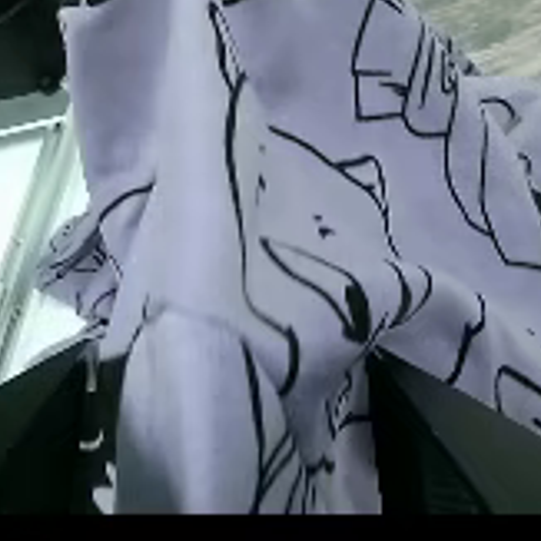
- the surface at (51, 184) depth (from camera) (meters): 0.593
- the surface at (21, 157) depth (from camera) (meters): 0.639
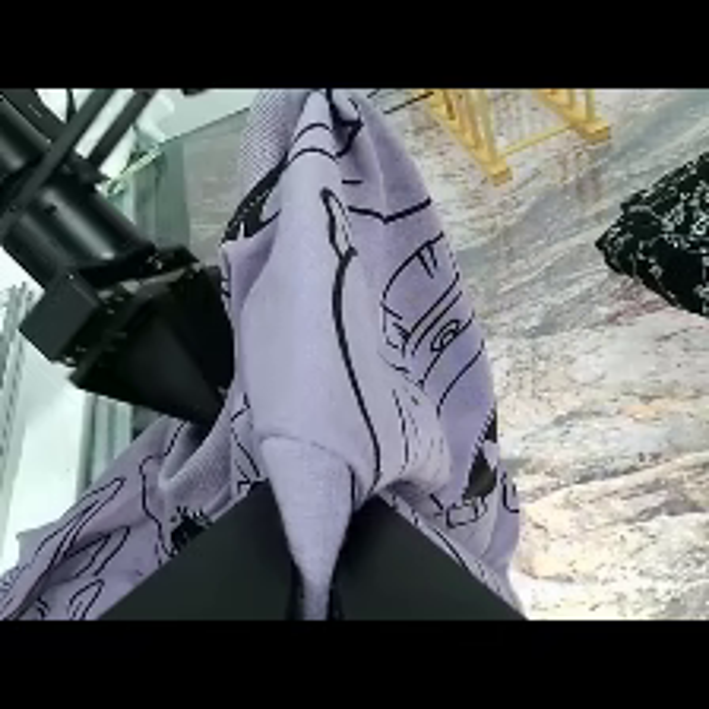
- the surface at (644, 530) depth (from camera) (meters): 0.431
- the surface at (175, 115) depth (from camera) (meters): 1.115
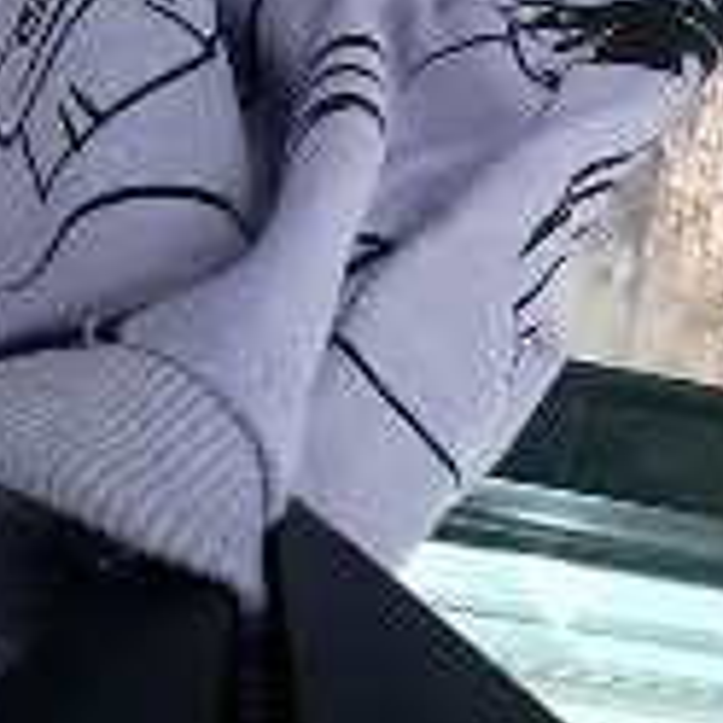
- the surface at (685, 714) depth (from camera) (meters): 0.414
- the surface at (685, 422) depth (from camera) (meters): 0.377
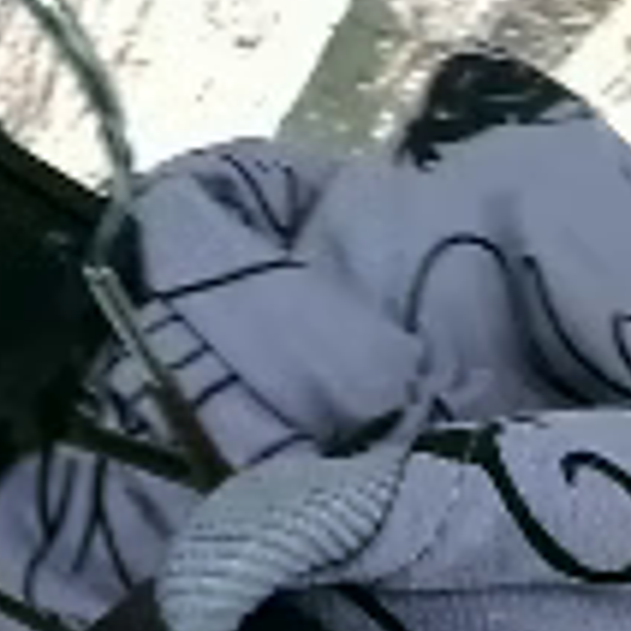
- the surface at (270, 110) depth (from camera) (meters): 0.461
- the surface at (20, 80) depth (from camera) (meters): 0.479
